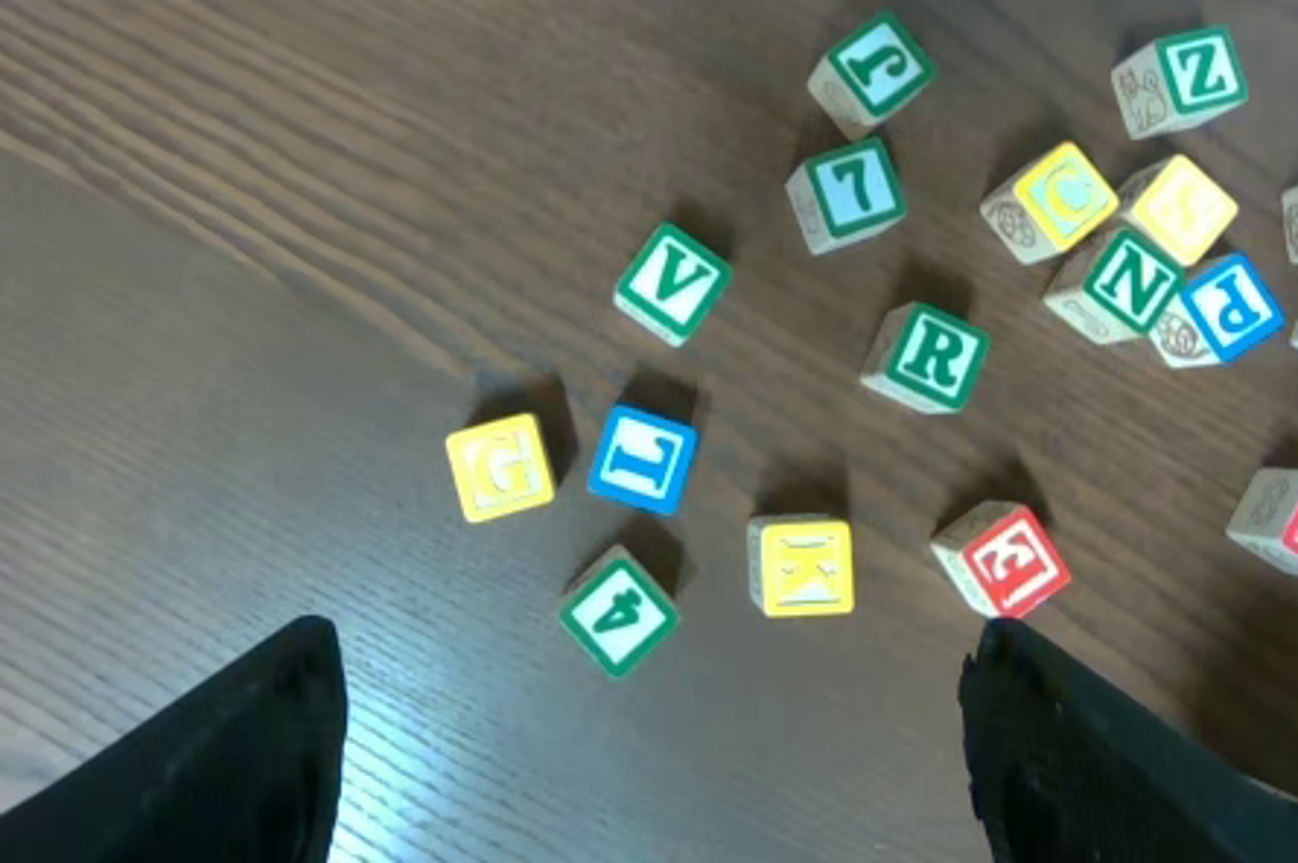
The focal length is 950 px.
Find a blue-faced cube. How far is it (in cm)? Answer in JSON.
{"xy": [646, 453], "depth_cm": 31.7}
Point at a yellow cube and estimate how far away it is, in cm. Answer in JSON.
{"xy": [497, 453], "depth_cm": 31.4}
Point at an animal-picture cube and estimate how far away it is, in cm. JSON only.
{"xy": [1045, 208], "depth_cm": 33.4}
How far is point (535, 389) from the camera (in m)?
0.347
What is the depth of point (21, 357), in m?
0.337
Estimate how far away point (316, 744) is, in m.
0.089
